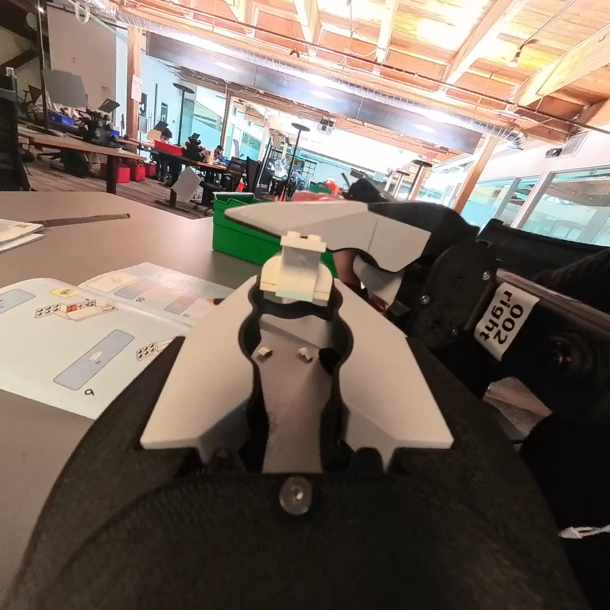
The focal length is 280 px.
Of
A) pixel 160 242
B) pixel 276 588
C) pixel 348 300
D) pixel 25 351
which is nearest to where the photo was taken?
pixel 276 588

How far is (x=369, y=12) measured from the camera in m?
4.242

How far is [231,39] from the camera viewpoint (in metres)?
4.910

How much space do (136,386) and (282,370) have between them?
19.7cm

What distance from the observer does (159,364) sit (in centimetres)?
8.1

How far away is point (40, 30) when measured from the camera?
271.0 centimetres

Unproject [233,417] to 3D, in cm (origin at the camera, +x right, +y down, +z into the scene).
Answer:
(-1.8, 2.8, 6.7)

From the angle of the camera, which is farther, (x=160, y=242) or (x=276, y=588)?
(x=160, y=242)

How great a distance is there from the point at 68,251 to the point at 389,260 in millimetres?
409

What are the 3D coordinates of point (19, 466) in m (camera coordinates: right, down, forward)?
(-0.144, 0.081, 0.134)

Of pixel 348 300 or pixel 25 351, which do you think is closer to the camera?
pixel 348 300

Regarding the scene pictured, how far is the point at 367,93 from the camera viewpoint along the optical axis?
5060 mm

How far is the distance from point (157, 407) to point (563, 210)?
6808mm

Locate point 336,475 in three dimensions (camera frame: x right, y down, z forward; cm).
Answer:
(0.6, 3.3, 5.3)

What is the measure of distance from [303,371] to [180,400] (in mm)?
208

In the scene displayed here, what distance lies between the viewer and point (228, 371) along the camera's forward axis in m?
0.080

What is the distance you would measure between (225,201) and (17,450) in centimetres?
48.3

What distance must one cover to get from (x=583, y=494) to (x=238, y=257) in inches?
20.43

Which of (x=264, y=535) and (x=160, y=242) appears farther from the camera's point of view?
(x=160, y=242)

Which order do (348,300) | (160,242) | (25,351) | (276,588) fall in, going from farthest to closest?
(160,242)
(25,351)
(348,300)
(276,588)

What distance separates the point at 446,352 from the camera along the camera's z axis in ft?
1.133

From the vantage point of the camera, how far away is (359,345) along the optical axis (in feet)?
0.299

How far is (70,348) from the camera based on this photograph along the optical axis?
0.188 m
